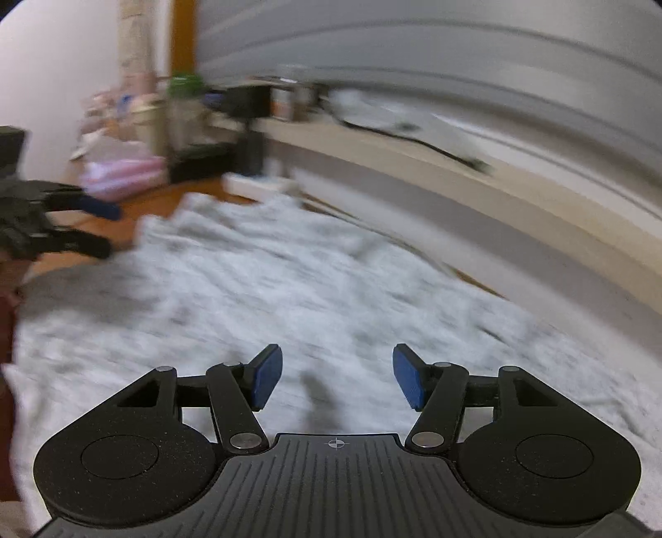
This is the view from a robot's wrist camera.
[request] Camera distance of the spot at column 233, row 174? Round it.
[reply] The spot at column 233, row 174 sits 0.45 metres from the camera.
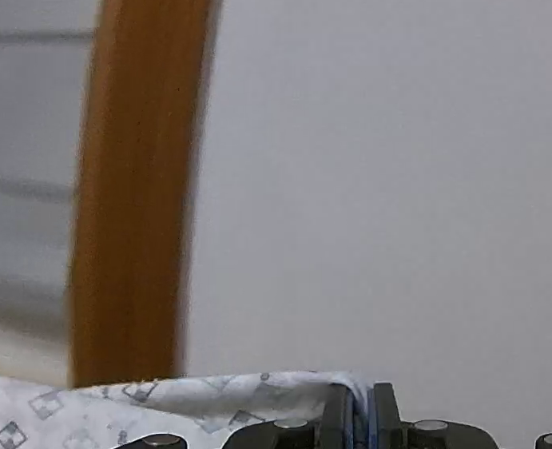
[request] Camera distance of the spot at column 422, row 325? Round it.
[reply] The spot at column 422, row 325 sits 0.31 metres from the camera.
